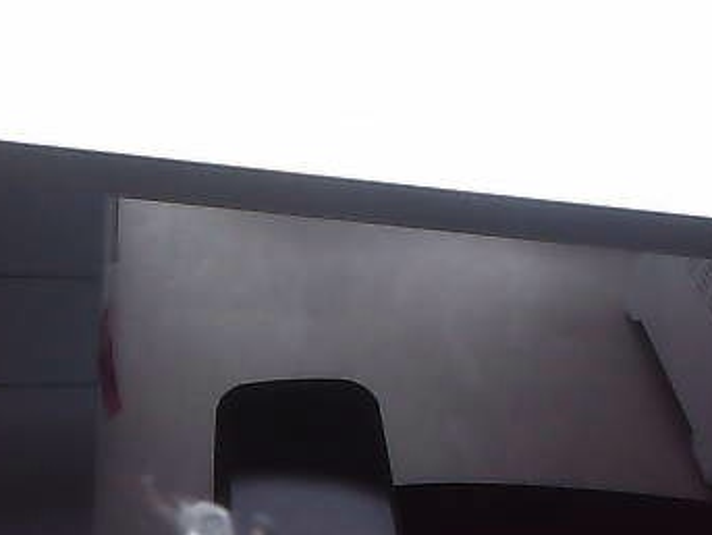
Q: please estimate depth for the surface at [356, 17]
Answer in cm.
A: Around 63.5 cm.
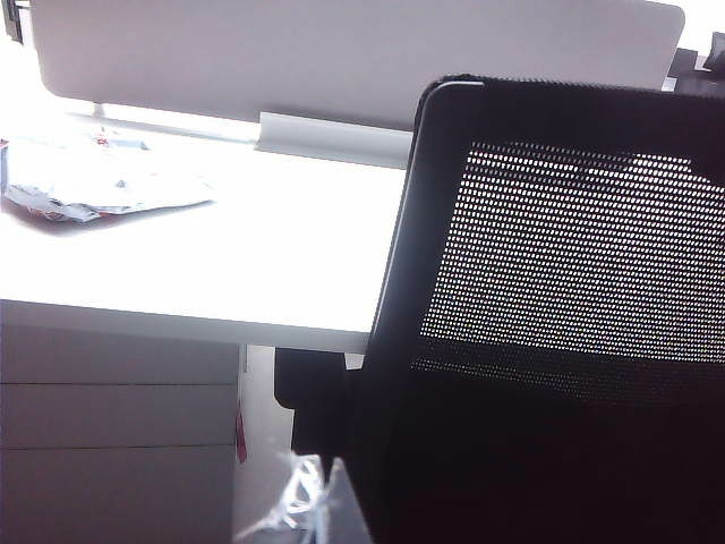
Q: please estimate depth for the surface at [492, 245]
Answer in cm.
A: Around 36.1 cm.
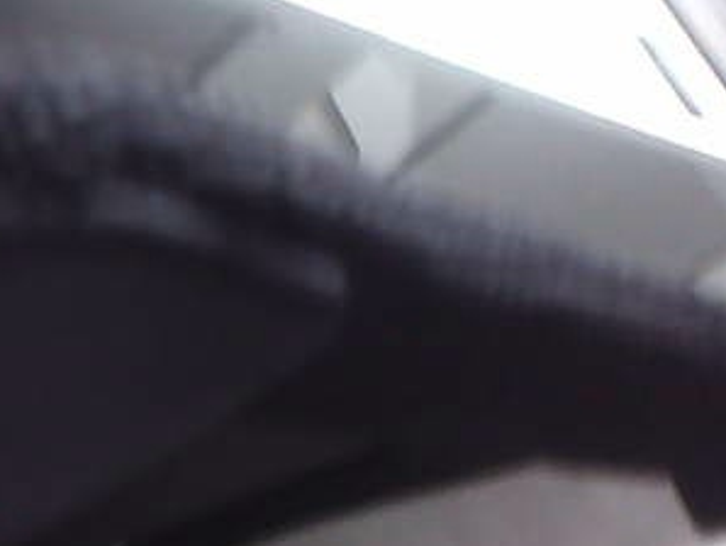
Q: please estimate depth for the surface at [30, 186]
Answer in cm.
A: Around 8.7 cm.
